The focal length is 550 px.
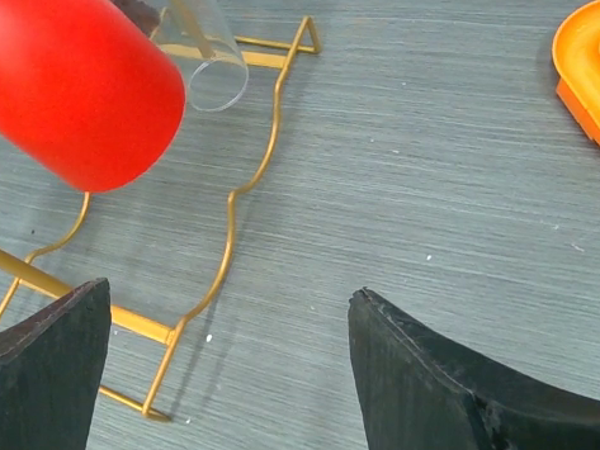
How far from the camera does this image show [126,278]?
448 mm

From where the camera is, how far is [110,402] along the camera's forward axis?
1.339 feet

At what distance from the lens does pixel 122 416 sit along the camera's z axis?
1.321 ft

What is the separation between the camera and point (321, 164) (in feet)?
1.495

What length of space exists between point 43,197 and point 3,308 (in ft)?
0.366

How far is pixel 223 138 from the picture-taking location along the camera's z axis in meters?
0.483

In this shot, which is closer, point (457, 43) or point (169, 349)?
point (169, 349)

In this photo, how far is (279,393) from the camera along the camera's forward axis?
1.280ft

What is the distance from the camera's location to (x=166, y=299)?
1.422 ft

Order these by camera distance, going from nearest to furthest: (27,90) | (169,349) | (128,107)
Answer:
(27,90), (128,107), (169,349)

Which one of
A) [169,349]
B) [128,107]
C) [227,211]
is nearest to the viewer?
[128,107]

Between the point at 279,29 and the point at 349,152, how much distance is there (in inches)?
5.99

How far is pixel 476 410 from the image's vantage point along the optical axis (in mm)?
74

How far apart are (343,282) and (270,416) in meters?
0.110

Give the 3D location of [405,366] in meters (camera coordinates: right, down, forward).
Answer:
(0.019, 0.026, 0.102)

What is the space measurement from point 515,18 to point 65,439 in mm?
481

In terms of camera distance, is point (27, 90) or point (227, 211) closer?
point (27, 90)

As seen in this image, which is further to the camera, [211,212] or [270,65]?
[270,65]

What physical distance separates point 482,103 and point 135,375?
0.346 meters

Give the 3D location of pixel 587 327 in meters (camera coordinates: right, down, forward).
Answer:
(0.184, 0.067, 0.374)

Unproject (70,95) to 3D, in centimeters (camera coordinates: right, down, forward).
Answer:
(-9.4, -5.3, 21.6)

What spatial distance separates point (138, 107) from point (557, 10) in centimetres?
38.1

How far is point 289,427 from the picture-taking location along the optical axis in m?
0.380
